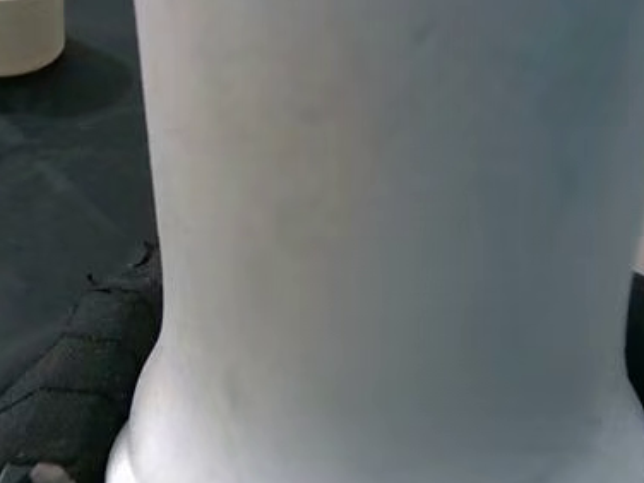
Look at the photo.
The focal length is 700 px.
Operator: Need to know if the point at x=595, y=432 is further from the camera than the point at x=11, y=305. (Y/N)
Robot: N
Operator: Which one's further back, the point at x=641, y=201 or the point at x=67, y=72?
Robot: It would be the point at x=67, y=72.
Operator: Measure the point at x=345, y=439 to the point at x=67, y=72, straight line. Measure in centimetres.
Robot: Close to 24.6 cm.
